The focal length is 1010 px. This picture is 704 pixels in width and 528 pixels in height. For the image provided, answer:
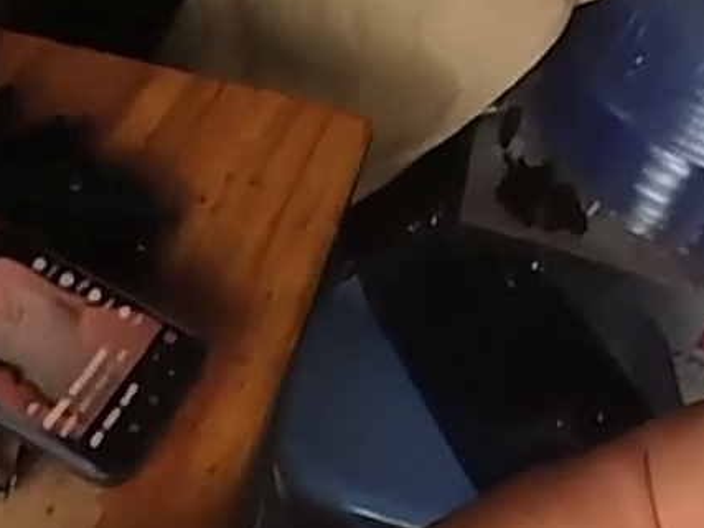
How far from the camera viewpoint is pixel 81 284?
41.4cm

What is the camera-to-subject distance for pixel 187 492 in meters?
0.38

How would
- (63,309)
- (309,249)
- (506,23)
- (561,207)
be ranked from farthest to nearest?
(561,207) → (506,23) → (309,249) → (63,309)

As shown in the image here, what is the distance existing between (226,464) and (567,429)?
0.972ft

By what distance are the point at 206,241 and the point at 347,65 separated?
56.4cm

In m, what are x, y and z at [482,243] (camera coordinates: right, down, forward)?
(0.096, -0.014, 0.775)

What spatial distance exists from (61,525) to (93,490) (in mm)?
17

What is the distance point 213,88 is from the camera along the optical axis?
61.6 centimetres

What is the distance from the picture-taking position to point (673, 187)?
0.97 m

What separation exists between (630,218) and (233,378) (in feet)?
2.17

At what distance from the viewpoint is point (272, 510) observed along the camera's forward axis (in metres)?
0.67

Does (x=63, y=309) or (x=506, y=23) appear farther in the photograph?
(x=506, y=23)

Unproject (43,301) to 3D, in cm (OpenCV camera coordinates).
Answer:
(-12.6, 1.5, 40.4)

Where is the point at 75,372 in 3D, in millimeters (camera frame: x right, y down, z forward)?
(-109, 42, 388)

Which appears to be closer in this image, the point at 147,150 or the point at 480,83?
the point at 147,150

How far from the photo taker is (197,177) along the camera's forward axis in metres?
0.54

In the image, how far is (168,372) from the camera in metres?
0.40

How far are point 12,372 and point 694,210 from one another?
2.435 ft

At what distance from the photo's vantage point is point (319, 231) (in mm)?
518

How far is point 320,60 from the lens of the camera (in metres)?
1.04

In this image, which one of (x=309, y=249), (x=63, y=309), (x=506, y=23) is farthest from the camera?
(x=506, y=23)

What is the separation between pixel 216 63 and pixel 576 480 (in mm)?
894

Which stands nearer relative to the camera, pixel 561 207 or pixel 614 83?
pixel 614 83
